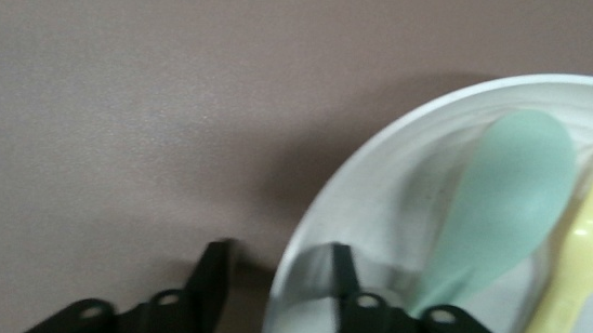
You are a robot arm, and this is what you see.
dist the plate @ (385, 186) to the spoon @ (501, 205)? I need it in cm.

4.1 cm

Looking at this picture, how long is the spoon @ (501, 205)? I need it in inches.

2.8 in

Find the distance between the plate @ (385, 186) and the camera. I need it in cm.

16.0 cm

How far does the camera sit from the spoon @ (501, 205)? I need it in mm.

141 mm

